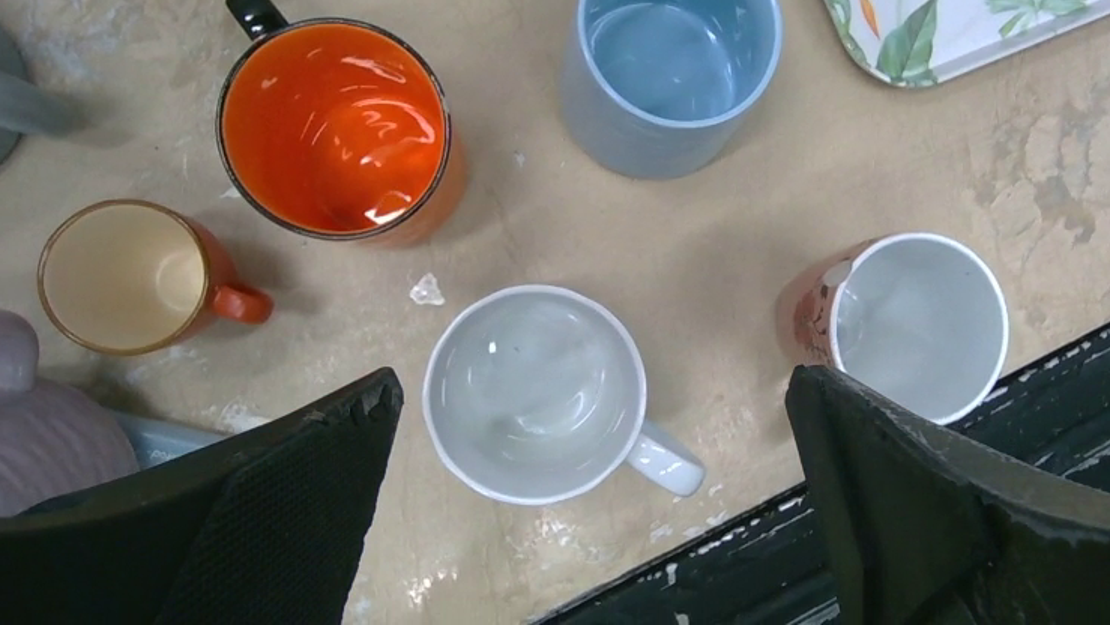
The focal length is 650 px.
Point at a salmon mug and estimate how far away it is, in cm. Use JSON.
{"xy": [138, 278], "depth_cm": 28.5}
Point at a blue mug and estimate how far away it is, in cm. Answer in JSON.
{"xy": [673, 47], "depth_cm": 35.5}
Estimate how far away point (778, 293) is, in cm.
36.4
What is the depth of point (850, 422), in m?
0.124
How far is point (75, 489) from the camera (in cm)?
26.4
